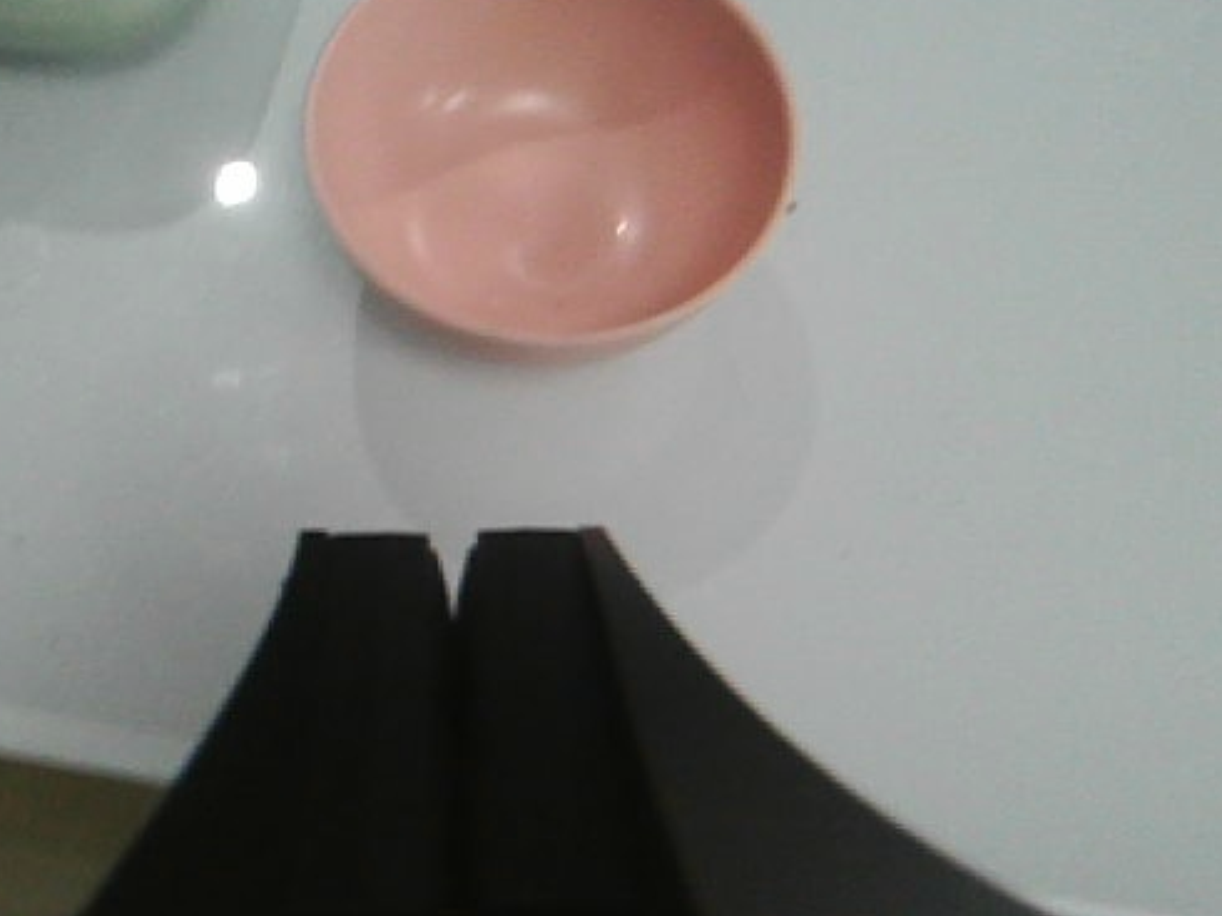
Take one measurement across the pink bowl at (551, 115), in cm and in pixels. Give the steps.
Actual span ≈ 13.3 cm
Edge pixels: (307, 139), (792, 139)
Span in the image = 792 − 307 = 485 px
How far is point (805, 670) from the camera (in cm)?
32.4
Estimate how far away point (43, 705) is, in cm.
32.0
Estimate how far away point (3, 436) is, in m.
0.35
